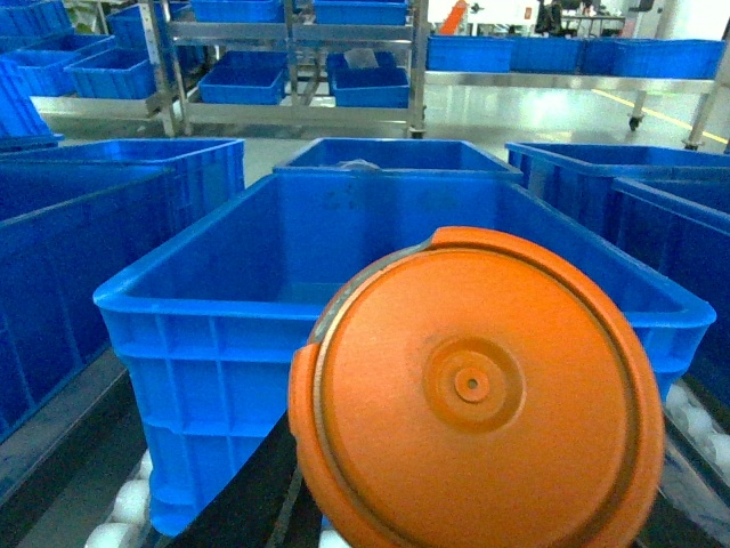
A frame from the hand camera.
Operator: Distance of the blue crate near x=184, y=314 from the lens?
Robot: About 0.216 m.
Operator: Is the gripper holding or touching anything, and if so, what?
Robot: No, the round orange suction cup in front doesn't appear to be holding or touching anything.
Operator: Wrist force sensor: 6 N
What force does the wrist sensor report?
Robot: 6 N
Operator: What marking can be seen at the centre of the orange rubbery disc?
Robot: It has concentric rings around a small hole in the middle.
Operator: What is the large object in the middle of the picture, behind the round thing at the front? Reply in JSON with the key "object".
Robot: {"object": "blue crate"}
